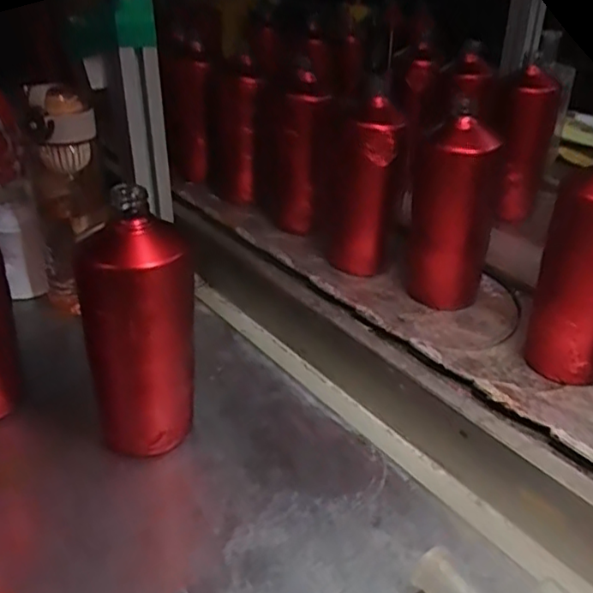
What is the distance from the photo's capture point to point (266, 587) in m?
0.415

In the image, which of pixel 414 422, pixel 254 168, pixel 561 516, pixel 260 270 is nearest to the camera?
pixel 561 516

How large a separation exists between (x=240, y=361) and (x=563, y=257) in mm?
325

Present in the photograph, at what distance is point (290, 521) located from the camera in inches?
18.30

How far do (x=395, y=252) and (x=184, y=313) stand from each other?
12.58 inches

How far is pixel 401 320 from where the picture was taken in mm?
647

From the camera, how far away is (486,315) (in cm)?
66.0

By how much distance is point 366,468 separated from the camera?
0.513m

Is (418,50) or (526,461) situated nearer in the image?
(526,461)

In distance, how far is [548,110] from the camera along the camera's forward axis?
867 mm

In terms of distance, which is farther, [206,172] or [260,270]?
[206,172]

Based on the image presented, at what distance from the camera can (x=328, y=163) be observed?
32.44 inches

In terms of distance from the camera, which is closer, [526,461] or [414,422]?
[526,461]

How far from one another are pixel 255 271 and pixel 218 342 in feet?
0.325

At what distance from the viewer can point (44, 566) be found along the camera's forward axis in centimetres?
43.0

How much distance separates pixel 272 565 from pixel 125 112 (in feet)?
1.906

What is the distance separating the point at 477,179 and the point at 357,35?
1.176 m

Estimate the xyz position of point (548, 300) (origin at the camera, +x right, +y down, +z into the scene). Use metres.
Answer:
(0.230, 0.004, 0.566)

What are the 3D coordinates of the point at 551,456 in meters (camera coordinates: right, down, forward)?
(0.199, 0.124, 0.483)

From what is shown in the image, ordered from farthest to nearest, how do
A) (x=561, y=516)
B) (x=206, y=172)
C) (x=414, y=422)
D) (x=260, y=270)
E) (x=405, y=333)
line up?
1. (x=206, y=172)
2. (x=260, y=270)
3. (x=405, y=333)
4. (x=414, y=422)
5. (x=561, y=516)

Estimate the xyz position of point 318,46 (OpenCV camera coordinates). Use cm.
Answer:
(4.6, -52.4, 130.0)

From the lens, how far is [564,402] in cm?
55.1

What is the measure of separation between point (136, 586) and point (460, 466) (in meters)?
0.286
